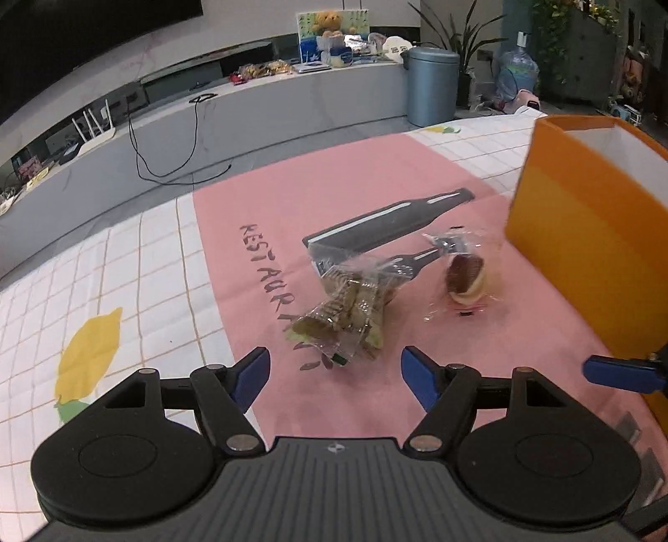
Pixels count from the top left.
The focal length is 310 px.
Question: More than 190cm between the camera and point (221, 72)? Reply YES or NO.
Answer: NO

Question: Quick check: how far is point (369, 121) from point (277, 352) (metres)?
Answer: approx. 1.458m

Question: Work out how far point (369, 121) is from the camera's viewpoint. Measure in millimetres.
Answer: approx. 1385mm

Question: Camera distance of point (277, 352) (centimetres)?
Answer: approx. 19.0cm

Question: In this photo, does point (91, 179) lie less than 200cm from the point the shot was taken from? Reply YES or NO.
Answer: YES

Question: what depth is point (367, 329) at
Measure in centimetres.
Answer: approx. 16.2cm

